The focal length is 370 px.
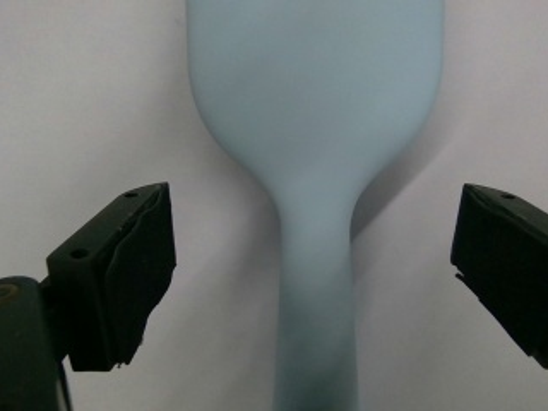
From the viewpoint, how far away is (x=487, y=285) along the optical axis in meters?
0.09

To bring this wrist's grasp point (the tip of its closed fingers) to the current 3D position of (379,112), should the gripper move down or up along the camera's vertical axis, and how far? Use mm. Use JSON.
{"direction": "up", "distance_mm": 28}

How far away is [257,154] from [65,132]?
0.274 ft

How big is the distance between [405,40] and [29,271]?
0.501ft

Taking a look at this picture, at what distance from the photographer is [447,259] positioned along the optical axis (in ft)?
0.44

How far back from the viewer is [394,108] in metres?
0.10

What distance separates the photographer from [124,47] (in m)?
0.14

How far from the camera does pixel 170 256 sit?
0.10 metres

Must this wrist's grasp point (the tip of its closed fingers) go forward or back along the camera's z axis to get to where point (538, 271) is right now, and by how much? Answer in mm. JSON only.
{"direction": "back", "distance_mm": 42}

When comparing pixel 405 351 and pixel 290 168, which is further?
pixel 405 351

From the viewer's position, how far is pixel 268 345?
13.8 cm

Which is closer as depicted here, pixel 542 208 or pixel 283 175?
pixel 283 175

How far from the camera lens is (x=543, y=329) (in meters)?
0.07

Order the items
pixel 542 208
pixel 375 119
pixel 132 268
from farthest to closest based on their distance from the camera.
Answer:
1. pixel 542 208
2. pixel 375 119
3. pixel 132 268

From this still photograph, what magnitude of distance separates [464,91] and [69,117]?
0.15 metres

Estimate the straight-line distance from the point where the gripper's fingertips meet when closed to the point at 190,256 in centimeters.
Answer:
5.7

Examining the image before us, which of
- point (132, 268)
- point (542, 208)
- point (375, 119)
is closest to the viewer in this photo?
point (132, 268)

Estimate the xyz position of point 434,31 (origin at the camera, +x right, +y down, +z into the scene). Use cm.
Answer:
(4.4, -4.7, 9.9)

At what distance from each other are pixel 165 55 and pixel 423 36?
3.61 inches

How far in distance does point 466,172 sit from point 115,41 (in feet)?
0.46

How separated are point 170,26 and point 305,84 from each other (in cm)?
7.1

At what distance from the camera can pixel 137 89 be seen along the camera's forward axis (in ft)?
0.46

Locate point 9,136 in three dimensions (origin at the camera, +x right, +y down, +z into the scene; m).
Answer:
(-0.100, -0.026, 0.145)

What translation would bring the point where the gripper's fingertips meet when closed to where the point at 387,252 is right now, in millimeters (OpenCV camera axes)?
(27, 15, 24)

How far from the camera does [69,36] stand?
143 millimetres

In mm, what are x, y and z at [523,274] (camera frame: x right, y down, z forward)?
(51, 14, 73)

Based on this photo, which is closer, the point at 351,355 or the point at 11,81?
the point at 351,355
